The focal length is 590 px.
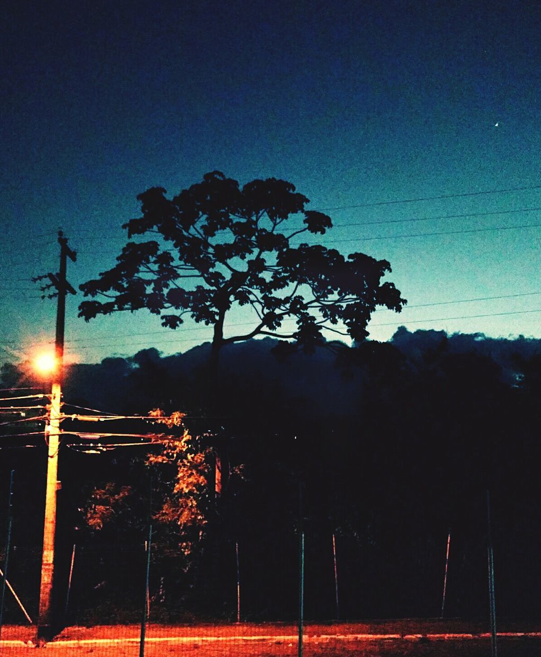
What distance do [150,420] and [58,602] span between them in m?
5.71

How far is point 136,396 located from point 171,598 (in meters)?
13.3

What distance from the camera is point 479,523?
793 inches

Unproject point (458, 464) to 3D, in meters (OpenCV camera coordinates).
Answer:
(6.69, 4.84, 21.00)

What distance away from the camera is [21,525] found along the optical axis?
2084cm

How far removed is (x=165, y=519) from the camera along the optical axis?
1641 centimetres

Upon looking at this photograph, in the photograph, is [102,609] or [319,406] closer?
[102,609]

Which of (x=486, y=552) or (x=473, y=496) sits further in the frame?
(x=473, y=496)

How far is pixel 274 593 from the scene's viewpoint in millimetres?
16007

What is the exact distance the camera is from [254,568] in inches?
638

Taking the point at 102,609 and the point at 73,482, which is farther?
the point at 73,482

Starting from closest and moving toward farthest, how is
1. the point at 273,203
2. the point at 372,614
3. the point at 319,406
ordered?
the point at 372,614, the point at 273,203, the point at 319,406

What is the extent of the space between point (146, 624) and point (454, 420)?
12.7 metres

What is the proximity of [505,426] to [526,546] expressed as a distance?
5560 mm

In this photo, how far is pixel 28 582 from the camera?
17204 mm

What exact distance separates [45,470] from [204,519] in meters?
10.7

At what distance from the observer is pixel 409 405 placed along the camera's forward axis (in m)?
23.5

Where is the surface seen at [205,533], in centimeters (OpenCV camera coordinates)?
(-179, 566, 1633)

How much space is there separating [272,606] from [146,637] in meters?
3.51

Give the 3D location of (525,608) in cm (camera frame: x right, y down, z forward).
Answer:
(684, 749, 1583)

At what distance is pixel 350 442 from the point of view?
23185 millimetres

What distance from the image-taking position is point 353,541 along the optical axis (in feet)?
56.1

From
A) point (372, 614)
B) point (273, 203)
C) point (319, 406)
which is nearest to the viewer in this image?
point (372, 614)
